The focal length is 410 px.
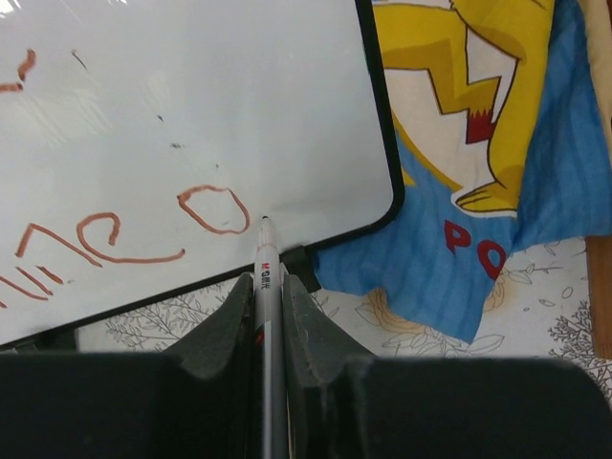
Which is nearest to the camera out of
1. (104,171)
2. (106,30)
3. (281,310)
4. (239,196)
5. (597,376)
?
(281,310)

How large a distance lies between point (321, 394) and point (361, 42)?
15.2cm

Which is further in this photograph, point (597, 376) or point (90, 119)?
point (597, 376)

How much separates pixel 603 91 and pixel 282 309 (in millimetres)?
199

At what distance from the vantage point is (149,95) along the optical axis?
0.163 meters

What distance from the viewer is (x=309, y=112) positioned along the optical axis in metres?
0.180

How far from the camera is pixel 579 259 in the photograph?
0.235 m

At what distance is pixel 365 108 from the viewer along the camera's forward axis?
0.182m

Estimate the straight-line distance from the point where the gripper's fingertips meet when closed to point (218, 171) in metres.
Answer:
0.067

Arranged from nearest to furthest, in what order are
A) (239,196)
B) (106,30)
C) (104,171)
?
(106,30), (104,171), (239,196)

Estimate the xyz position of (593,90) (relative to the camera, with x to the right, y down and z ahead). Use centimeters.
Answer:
(14.3, -6.9, 21.6)

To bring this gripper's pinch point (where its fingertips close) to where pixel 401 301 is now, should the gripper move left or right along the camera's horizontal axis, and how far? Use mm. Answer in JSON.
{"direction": "right", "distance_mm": 58}

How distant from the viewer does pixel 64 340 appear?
0.807ft

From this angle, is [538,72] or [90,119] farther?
[538,72]

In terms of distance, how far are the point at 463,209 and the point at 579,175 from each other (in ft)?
0.178

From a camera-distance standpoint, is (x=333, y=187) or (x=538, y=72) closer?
(x=333, y=187)

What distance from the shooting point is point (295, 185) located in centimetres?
20.1

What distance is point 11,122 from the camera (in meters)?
0.158

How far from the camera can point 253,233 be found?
0.696 ft

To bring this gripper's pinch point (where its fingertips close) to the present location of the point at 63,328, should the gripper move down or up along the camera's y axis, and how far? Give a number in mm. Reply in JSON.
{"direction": "down", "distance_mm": 38}

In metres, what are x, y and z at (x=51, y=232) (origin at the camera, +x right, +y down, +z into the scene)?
(-0.124, 0.002, 0.191)

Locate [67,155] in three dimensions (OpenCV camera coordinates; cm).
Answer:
(-10.3, -3.2, 17.0)

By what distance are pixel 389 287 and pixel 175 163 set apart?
0.381 feet

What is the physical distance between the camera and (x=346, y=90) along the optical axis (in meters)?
0.176

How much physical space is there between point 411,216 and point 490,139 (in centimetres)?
7.1

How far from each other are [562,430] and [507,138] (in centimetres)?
23.2

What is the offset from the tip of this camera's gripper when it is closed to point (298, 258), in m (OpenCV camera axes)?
(0.009, -0.005, 0.068)
